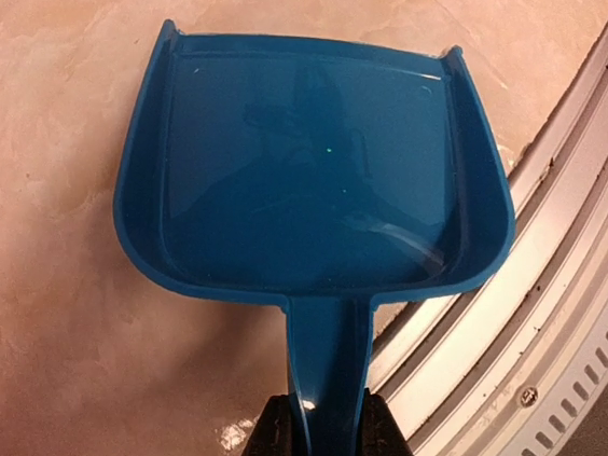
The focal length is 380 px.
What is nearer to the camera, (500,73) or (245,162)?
(245,162)

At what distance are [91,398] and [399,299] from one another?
0.443 feet

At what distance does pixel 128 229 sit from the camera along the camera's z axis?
91 mm

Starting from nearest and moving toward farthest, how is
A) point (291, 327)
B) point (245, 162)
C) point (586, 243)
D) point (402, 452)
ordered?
point (402, 452), point (291, 327), point (245, 162), point (586, 243)

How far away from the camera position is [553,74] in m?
0.159

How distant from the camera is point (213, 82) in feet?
0.424

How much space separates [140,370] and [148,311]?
25 millimetres

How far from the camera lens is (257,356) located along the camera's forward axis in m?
0.142

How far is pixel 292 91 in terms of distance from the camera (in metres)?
0.131

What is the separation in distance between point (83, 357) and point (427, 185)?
152 mm

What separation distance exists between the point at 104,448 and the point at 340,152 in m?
0.160

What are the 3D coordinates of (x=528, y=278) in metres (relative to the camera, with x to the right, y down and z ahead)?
(0.102, 0.024, 0.152)

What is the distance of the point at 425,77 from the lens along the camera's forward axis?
138mm

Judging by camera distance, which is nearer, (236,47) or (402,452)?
(402,452)

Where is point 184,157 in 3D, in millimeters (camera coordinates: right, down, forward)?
(-39, -23, 120)

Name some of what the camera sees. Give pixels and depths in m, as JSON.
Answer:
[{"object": "blue dustpan", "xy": [311, 169], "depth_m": 0.123}]

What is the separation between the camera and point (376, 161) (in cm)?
12.6

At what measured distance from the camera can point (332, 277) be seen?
0.114 metres
